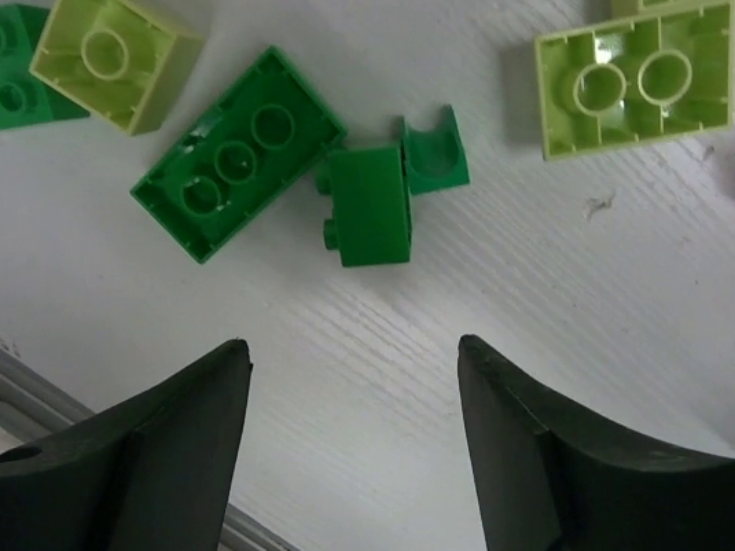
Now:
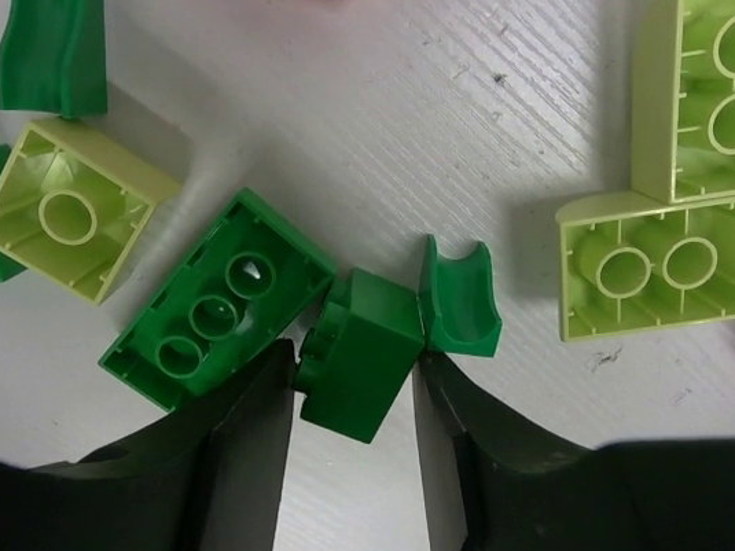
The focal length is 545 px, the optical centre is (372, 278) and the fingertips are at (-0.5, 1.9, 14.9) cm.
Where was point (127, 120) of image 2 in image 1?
out of view
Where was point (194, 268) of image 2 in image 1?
[224, 115]
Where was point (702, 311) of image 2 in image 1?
[681, 126]
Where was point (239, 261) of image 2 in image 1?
[264, 112]
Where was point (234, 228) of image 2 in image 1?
[263, 80]
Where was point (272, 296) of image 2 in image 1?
[290, 148]
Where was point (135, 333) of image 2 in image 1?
[164, 171]
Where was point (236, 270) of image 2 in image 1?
[261, 120]
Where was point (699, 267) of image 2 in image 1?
[675, 81]
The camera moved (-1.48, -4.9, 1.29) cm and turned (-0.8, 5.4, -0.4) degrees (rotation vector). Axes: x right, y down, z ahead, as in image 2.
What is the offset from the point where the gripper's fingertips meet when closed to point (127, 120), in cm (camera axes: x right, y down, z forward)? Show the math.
Match in image 1: out of view, so can't triangulate
Estimated depth ≈ 13.6 cm
Right of the camera = (x − centre x) × depth / focal length = (127 − 372) × 13.6 / 545 = -6.1 cm
Down from the camera = (y − centre y) × depth / focal length = (120 − 278) × 13.6 / 545 = -3.9 cm
From the fingertips = (right, down, depth) − fingertips = (-6.1, -3.9, 13.6) − (-0.5, 1.9, 14.9) = (-5.6, -5.8, -1.3) cm
If I closed now, would that point be between the fingertips? no
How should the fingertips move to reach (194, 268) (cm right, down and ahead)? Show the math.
Match in image 1: (224, 115)
Lens distortion: small
With the camera's turn undone = (224, 115) rotated by (0.8, -5.4, 0.4) degrees = (168, 100)
Shift in y = 100 − 268 = -168 px
Pixels from centre = 100 − 278 = -178 px
Depth = (focal length × move down − pixels from centre × move ahead) / shift = (545 × (-4.9) − (-178) × 1.29) / (-168) = (-2670.5 − (-229.62)) / (-168) = -2440.88 / (-168) = 14.5 cm
Right of the camera = (x − centre x) × depth / focal length = (194 − 372) × 14.5 / 545 = -4.7 cm
Down from the camera = (y − centre y) × depth / focal length = (268 − 278) × 14.5 / 545 = -0.3 cm
From the fingertips = (right, down, depth) − fingertips = (-4.7, -0.3, 14.5) − (-0.5, 1.9, 14.9) = (-4.2, -2.2, -0.4) cm
If I closed now, would that point be between the fingertips? maybe
